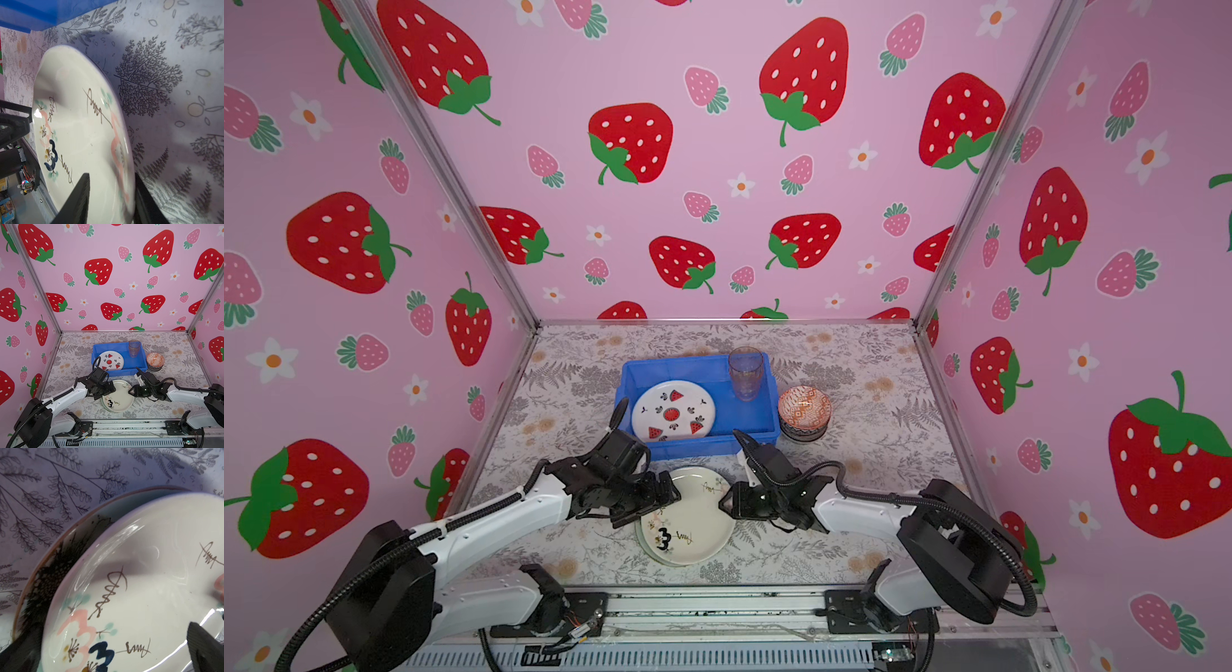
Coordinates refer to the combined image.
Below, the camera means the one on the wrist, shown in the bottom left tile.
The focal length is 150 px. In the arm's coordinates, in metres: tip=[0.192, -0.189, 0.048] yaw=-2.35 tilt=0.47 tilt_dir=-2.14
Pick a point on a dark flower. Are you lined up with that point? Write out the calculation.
Dark flower: at (51, 579)
Going straight down, the gripper lands at: (100, 603)
Offset right in the image ≈ -0.030 m
Offset up in the image ≈ 0.030 m
Image right, in the arm's axes = (cos(yaw), sin(yaw)) = (cos(-2.35), sin(-2.35)) = (-0.703, -0.711)
Image up, in the arm's axes = (-sin(yaw), cos(yaw)) = (0.711, -0.703)
Move = offset right × image right + offset up × image up = -0.030 × (-0.703, -0.711) + 0.030 × (0.711, -0.703) = (0.042, 0.000) m
Target = tip + move = (0.192, -0.189) + (0.042, 0.000) = (0.234, -0.189) m
Distance to move = √(0.042² + 0.000²) = 0.042 m
Lined up (within 0.02 m)? 0.042 ≥ 0.02, so no
